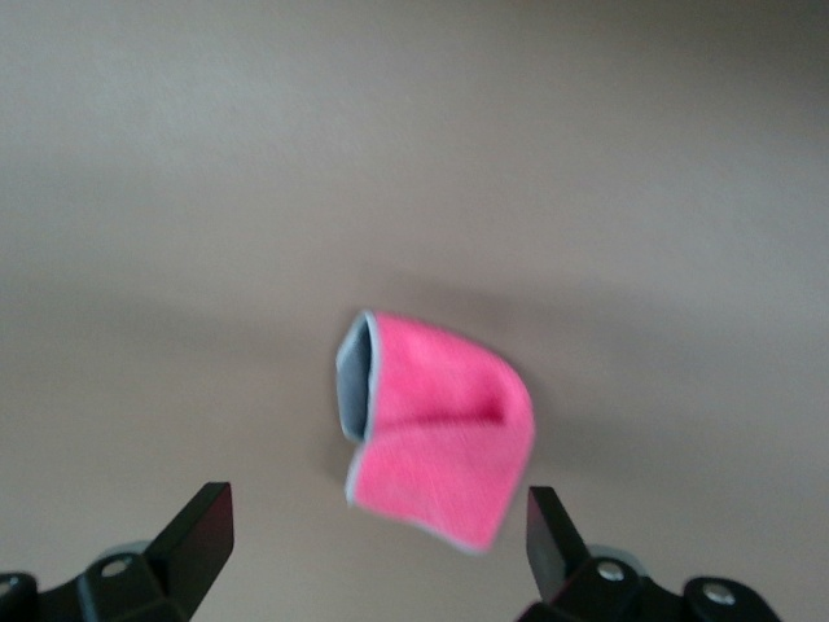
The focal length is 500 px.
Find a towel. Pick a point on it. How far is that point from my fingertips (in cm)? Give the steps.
Where the fingertips would meet: pixel (384, 495), depth: about 16.4 cm
Towel: pixel (435, 411), depth: about 34.2 cm
Forward = object depth - fingertip depth = 34.2 - 16.4 = 17.8 cm
Right of the fingertips: about 2.3 cm
Down from the fingertips: about 0.7 cm
Distance = sqrt(forward^2 + right^2 + down^2) = sqrt(17.8^2 + 2.3^2 + 0.7^2) = 18.0 cm
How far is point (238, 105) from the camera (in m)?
0.317
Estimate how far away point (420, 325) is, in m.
0.332
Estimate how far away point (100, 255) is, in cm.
33.6
